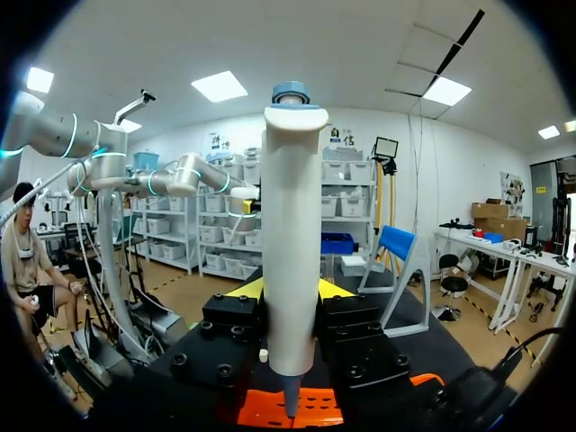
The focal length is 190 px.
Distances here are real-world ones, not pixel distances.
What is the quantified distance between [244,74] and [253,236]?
6.677 ft

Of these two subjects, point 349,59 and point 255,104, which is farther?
point 255,104

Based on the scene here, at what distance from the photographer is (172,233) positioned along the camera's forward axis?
2.91m

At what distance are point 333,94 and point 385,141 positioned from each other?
1111 millimetres

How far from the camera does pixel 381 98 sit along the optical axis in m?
2.16

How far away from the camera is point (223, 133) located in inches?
117.08

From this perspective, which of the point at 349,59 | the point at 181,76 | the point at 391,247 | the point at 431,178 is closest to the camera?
the point at 391,247

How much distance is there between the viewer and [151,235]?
2666mm

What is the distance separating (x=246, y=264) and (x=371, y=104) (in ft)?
9.57

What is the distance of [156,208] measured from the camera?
8.835 feet

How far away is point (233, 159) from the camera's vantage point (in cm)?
239.4

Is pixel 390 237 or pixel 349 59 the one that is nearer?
pixel 390 237

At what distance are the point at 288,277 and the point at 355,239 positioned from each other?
2.74 metres

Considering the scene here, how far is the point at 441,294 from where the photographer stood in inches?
66.08

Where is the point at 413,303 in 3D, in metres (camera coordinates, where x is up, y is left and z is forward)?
(-0.324, -0.420, 0.499)

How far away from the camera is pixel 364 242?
2591 mm

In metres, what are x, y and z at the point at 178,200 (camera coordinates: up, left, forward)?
(0.148, 1.710, 2.502)
